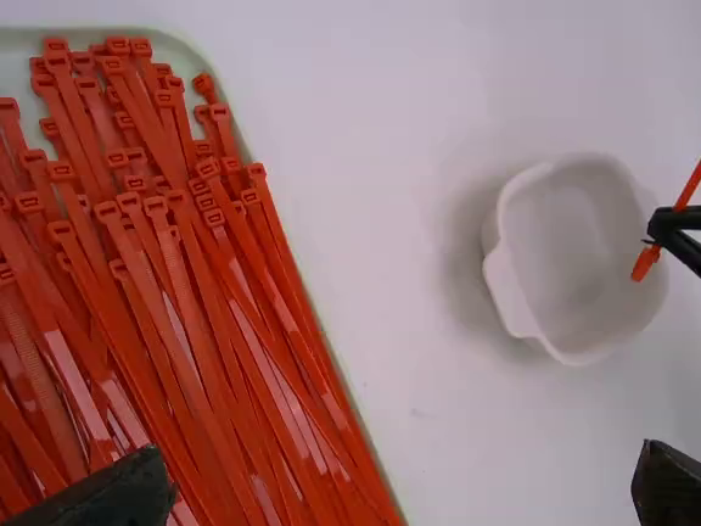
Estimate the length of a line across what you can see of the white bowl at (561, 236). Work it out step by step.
Real size ≈ 15.3 cm
Edges: (557, 160), (589, 363)
Size in pixels = √((589 − 557)² + (363 − 160)²) = 206 px
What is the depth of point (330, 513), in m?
0.241
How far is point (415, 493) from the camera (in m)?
0.282
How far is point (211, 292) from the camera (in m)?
0.226
